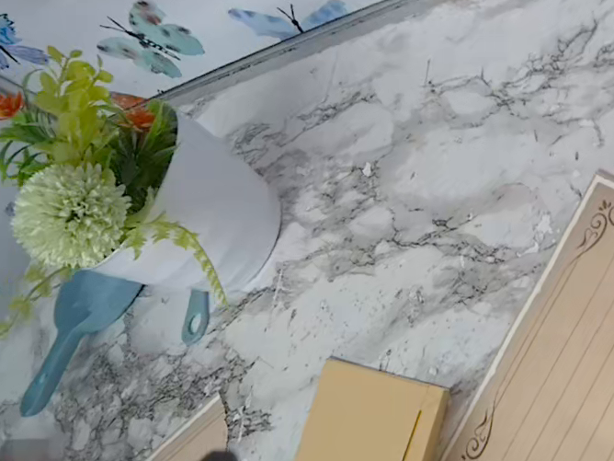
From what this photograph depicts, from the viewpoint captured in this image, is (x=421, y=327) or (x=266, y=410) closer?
(x=421, y=327)

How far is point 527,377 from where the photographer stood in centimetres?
33.3

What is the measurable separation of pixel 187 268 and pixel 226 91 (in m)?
0.276

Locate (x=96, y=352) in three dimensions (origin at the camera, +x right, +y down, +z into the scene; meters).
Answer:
(-0.191, 0.105, 0.707)

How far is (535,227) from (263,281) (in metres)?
0.253

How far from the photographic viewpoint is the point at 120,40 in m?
0.810

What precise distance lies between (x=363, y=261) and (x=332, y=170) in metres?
0.098

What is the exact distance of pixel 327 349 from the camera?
46.3 cm

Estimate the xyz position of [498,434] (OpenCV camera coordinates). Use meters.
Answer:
(0.105, 0.103, 0.336)

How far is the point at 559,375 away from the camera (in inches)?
12.55

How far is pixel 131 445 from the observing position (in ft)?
1.957

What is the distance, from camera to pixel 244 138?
26.06 inches

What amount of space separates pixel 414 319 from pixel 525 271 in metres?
0.085

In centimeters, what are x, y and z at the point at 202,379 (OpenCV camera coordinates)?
(-7.3, 10.7, 55.7)

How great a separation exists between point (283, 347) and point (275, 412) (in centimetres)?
4.3

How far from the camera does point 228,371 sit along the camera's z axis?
538 mm

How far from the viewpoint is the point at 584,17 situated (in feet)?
1.265

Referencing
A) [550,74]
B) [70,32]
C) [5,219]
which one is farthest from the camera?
[5,219]

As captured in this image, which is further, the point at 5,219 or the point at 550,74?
the point at 5,219

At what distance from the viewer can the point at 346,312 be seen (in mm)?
462

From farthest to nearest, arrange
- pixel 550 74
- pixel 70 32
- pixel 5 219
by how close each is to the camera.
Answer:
pixel 5 219, pixel 70 32, pixel 550 74

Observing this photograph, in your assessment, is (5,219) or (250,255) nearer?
(250,255)

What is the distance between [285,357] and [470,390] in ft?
0.555
